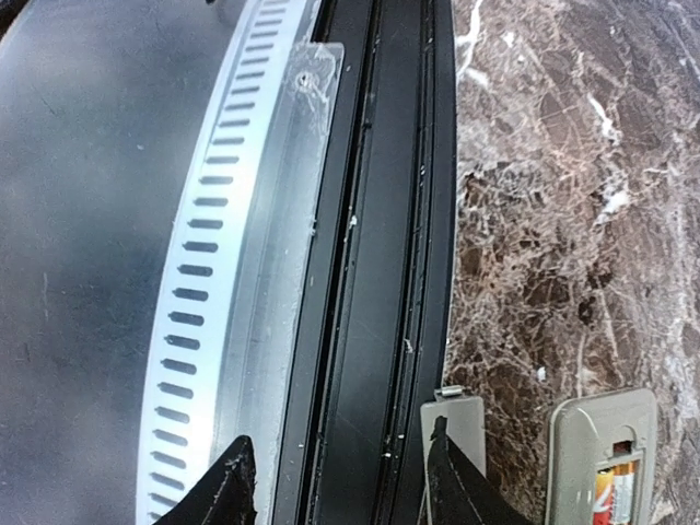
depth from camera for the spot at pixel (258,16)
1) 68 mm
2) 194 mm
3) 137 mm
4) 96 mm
2) 194 mm
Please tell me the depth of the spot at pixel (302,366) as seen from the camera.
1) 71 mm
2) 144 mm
2) 144 mm
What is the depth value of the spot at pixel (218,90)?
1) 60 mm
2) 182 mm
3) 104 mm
2) 182 mm
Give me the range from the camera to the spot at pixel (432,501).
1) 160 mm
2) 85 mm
2) 85 mm
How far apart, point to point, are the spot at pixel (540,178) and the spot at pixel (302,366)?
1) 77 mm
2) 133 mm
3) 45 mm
2) 133 mm
